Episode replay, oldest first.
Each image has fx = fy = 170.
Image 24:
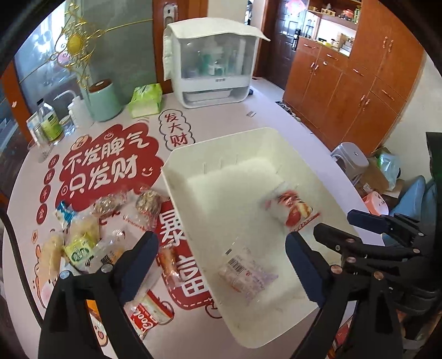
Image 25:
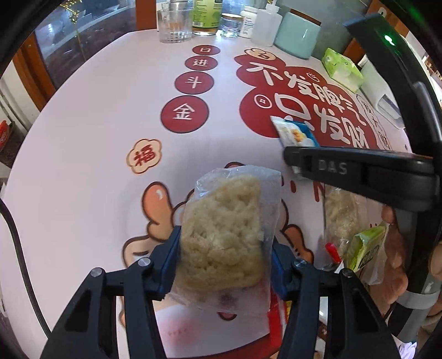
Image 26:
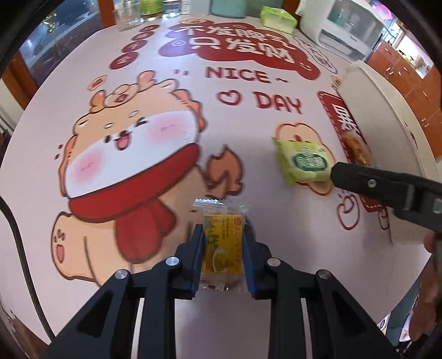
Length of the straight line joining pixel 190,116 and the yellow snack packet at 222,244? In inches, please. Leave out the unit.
5.0
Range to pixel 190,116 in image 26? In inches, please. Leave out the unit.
6.4
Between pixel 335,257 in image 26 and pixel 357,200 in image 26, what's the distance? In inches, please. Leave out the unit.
3.0
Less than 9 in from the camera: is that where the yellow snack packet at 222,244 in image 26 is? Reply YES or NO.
YES
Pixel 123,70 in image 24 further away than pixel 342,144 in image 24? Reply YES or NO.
NO
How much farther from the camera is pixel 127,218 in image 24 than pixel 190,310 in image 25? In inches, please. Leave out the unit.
7.0
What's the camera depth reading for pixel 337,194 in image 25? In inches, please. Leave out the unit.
5.4
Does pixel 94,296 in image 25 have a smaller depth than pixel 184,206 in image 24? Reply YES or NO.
YES
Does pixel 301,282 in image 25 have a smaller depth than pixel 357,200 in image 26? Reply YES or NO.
YES
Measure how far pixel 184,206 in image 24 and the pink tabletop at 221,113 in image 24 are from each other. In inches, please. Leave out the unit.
13.0
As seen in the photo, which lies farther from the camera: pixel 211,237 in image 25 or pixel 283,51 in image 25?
pixel 283,51 in image 25
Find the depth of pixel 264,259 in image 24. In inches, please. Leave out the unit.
10.2
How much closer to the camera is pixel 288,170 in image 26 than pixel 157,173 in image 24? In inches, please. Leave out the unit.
8.4
